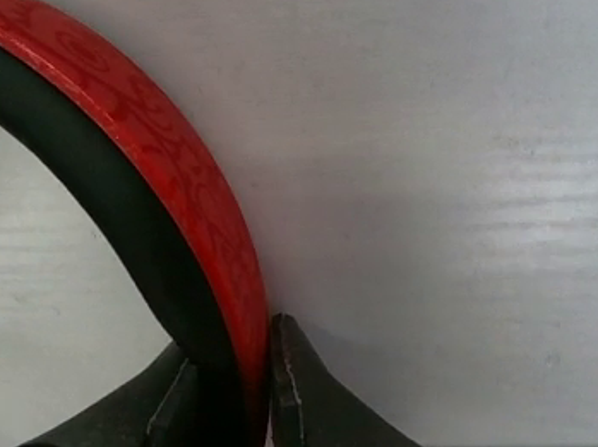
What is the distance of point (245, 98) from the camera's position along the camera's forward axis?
13.3 centimetres

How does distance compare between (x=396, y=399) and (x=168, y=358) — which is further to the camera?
(x=396, y=399)

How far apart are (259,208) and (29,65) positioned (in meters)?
0.054

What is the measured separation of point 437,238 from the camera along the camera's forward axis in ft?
0.441

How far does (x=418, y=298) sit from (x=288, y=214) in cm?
3.2

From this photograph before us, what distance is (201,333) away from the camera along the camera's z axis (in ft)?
0.370

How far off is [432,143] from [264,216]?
0.037m

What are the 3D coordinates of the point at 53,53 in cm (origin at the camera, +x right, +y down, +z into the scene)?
(-3.9, -2.7, 10.5)

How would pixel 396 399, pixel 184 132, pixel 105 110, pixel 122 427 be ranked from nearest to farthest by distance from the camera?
pixel 122 427 < pixel 105 110 < pixel 184 132 < pixel 396 399

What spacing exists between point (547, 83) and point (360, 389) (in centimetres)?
7.4

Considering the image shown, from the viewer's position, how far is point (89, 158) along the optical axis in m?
0.105

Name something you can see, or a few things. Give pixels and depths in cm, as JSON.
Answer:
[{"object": "red-and-black headband", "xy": [119, 129], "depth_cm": 10.5}]

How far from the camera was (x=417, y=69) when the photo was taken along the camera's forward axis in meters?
0.125

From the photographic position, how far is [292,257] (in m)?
0.141

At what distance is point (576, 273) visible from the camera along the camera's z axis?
0.432 feet

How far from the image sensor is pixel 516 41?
0.397ft

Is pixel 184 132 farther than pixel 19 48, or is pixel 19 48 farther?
pixel 184 132

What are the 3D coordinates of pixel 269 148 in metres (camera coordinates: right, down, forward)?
(-0.006, -0.015, 0.135)
